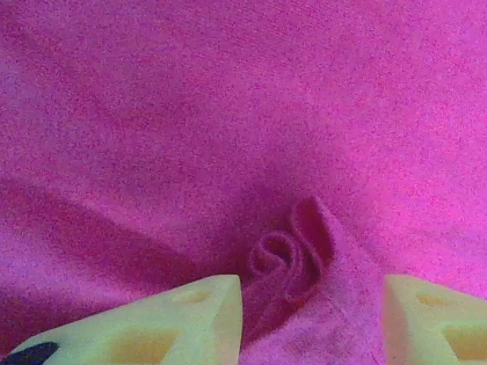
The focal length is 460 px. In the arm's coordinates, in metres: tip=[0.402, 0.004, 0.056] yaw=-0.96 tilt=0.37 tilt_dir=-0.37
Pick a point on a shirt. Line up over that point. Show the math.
Shirt: pixel (293, 256)
Going straight down, the gripper lands at: (288, 258)
Offset right in the picture ≈ 0.001 m
Offset up in the picture ≈ 0.000 m
Picture right, in the arm's axes = (cos(yaw), sin(yaw)) = (cos(-0.96), sin(-0.96)) = (0.574, -0.819)
Picture up, in the arm's axes = (-sin(yaw), cos(yaw)) = (0.819, 0.574)
Move = offset right × picture right + offset up × picture up = 0.001 × (0.574, -0.819) + 0.000 × (0.819, 0.574) = (0.001, -0.001) m
Target = tip + move = (0.402, 0.004) + (0.001, -0.001) = (0.403, 0.003) m
Length of the move = √(0.001² + (-0.001)²) = 0.001 m
Lined up before the move (within 0.02 m)? 0.001 < 0.02, so yes
